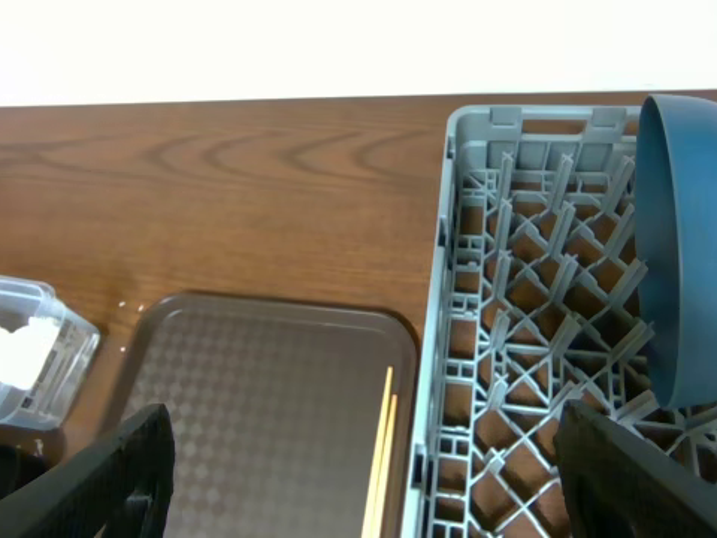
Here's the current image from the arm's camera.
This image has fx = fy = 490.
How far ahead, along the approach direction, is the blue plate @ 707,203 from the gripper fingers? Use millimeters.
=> 150mm.
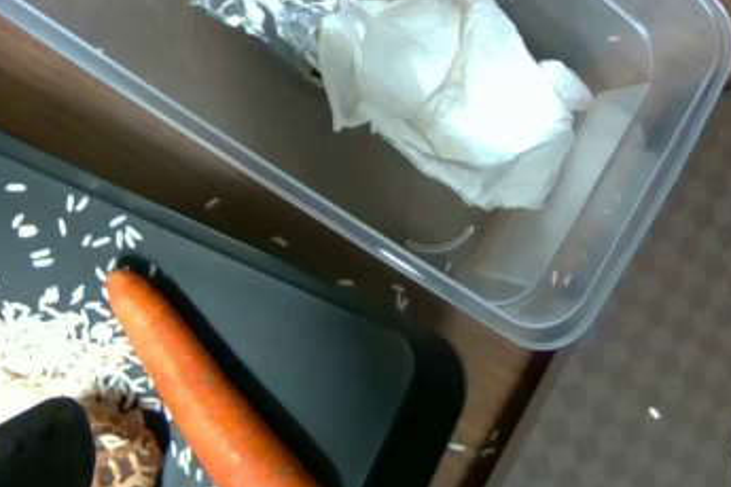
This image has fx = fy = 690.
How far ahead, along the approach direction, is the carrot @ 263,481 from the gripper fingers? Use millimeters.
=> 110mm.
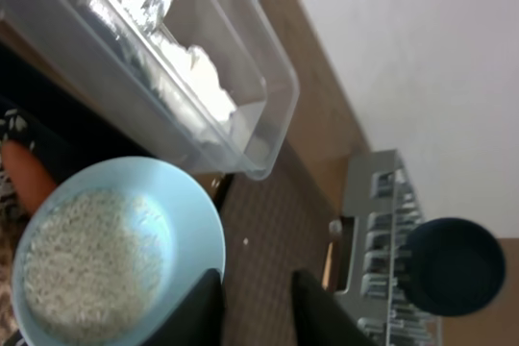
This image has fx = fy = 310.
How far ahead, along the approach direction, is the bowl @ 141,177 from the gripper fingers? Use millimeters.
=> 102mm.
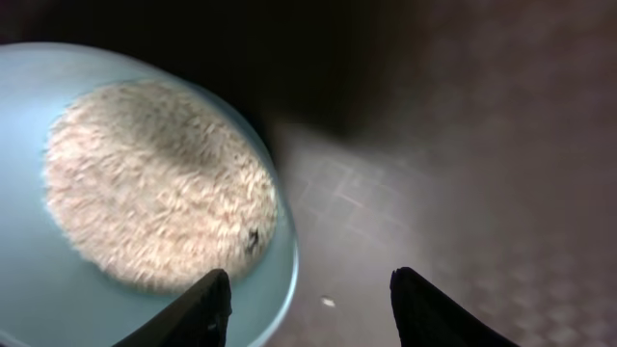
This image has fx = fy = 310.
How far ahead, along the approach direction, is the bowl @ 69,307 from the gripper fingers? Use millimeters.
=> 18mm.
